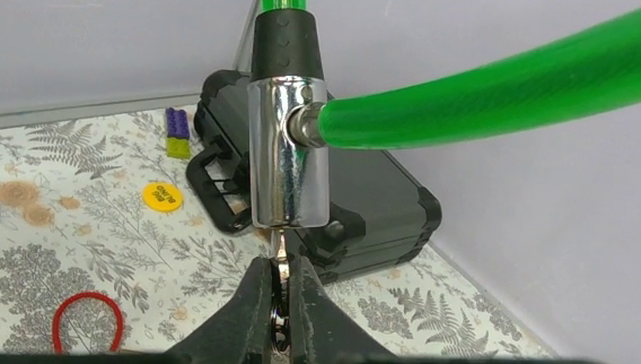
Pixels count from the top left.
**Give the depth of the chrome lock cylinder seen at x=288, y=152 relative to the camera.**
about 0.123 m

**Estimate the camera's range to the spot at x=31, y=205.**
about 0.508 m

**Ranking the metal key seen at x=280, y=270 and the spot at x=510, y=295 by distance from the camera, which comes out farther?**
the spot at x=510, y=295

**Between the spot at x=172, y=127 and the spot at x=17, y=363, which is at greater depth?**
the spot at x=172, y=127

